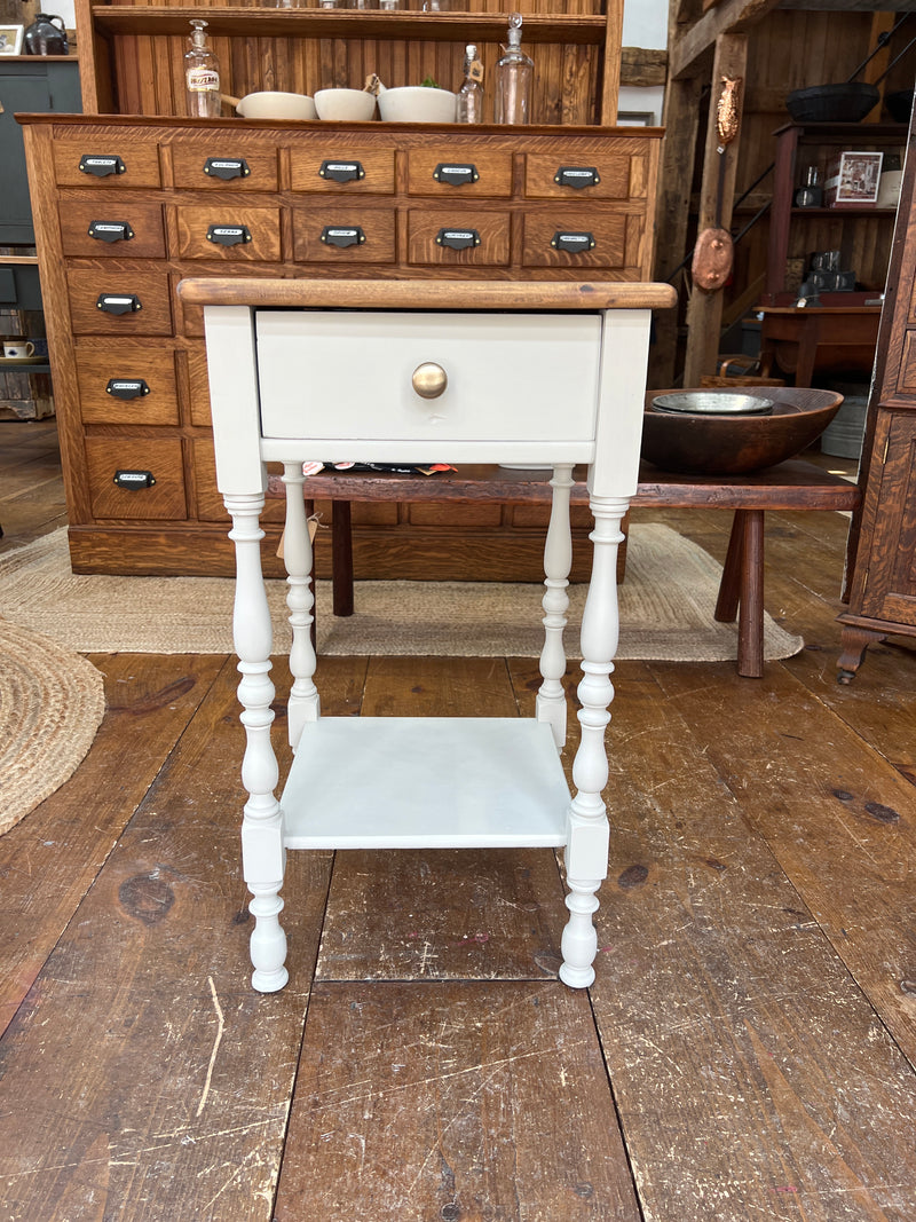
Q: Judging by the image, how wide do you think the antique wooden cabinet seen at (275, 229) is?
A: Looks like 1.51 metres.
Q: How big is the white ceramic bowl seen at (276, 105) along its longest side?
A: Around 0.19 metres long.
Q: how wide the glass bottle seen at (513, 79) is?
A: Something like 0.09 metres.
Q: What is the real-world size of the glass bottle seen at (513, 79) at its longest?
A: around 0.27 metres
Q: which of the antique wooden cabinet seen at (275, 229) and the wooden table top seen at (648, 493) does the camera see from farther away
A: The antique wooden cabinet is further.
